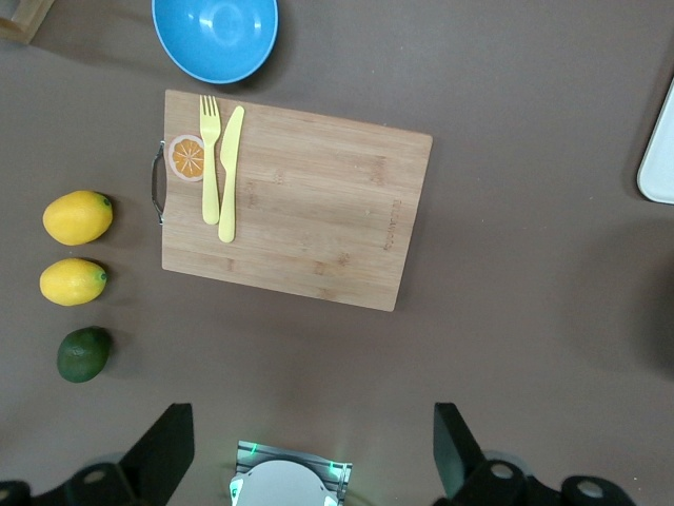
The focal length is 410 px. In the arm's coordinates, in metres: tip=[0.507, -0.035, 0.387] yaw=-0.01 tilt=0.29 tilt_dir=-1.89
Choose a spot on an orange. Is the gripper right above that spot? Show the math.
Orange: at (185, 148)
Going straight down, the gripper lands at: (357, 200)
Gap right in the image ≈ -0.214 m
Gap up in the image ≈ 0.068 m
Image right, in the arm's axes = (cos(yaw), sin(yaw)) = (cos(-0.01), sin(-0.01)) = (1.000, -0.010)
Image up, in the arm's axes = (-sin(yaw), cos(yaw)) = (0.010, 1.000)
Move = gap right * image right + gap up * image up = -0.214 * (1.000, -0.010) + 0.068 * (0.010, 1.000) = (-0.213, 0.070) m
Goal = tip + move = (0.507, -0.035) + (-0.213, 0.070) = (0.294, 0.035) m
Distance to move = sqrt((-0.213)^2 + 0.070^2) = 0.224 m
Lined up (within 0.02 m)? 0.224 >= 0.02, so no
